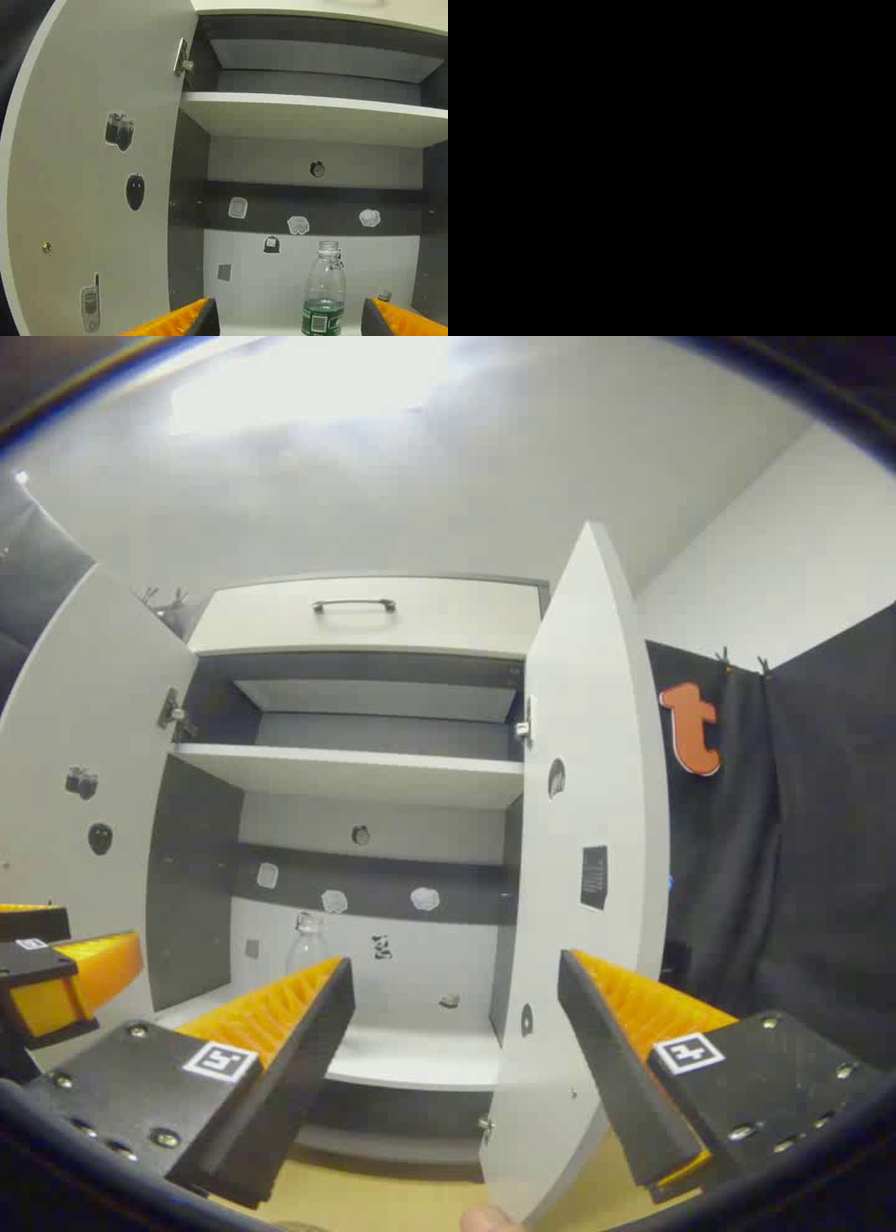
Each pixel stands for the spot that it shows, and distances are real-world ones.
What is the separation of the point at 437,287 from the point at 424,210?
0.642 ft

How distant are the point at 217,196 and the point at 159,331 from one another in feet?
1.74

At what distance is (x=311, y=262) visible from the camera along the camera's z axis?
581 millimetres

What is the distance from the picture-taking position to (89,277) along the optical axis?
0.686 feet

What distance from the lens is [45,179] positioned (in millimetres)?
169

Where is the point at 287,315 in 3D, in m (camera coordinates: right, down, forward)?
(0.122, 0.366, 0.572)

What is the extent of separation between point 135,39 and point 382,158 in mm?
547

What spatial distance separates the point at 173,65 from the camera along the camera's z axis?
14.40 inches

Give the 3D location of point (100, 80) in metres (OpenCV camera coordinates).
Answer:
(-0.103, -0.078, 0.220)

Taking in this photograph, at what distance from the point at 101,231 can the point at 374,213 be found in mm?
536

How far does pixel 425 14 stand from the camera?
33.7 cm

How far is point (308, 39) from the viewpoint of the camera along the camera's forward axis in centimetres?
46.4

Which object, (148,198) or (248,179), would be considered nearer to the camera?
(148,198)

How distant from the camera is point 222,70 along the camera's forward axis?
2.145ft

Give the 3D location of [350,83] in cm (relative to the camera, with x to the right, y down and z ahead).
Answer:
(27.3, -21.7, 60.0)

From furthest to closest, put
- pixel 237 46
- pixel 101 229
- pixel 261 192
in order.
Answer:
1. pixel 261 192
2. pixel 237 46
3. pixel 101 229

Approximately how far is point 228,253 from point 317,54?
1.627 ft

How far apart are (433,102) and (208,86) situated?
1.534 ft

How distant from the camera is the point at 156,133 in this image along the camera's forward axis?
0.34m

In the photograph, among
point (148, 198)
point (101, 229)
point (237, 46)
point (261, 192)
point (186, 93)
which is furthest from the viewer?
point (261, 192)

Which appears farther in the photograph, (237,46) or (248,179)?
(248,179)

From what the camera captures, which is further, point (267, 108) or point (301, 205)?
point (301, 205)

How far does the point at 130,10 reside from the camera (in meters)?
0.24
